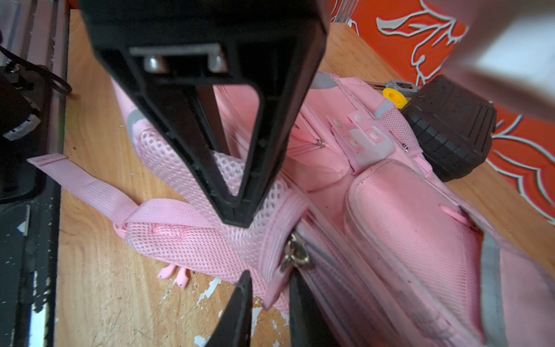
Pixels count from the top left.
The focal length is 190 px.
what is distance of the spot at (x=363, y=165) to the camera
The camera is 22.0 cm from the spot at (x=363, y=165).
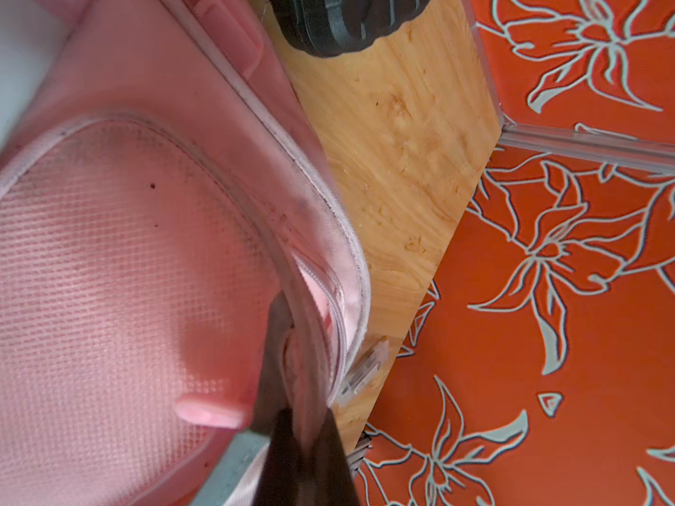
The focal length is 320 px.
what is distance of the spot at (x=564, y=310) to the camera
The camera is 64.9 cm from the spot at (x=564, y=310).
